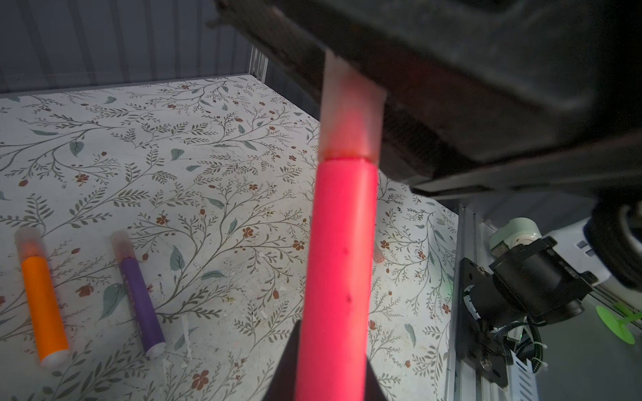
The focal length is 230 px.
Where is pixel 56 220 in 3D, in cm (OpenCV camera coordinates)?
(-29.0, 2.0, 25.1)

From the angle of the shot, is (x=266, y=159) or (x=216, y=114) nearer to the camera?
(x=266, y=159)

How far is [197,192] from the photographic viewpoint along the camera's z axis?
342 millimetres

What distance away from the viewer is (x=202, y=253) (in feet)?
0.933

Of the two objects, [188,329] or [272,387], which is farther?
[188,329]

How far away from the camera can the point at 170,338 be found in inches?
8.64

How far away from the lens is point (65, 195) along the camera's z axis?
0.273 metres

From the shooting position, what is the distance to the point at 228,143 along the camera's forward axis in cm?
44.3

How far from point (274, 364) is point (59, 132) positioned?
0.418 meters

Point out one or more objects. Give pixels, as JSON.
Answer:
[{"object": "black housing", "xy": [454, 85]}, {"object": "translucent cap", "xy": [349, 117]}]

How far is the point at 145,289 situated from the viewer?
0.230m

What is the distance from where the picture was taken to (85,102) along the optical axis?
38.2cm

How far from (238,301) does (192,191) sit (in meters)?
0.172

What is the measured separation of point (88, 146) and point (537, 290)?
2.063ft

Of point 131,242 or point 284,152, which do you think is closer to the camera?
point 131,242

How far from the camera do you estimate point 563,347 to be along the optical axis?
395mm

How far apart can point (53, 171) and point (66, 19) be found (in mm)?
265

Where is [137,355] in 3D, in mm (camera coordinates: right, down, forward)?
(-163, 129, 203)
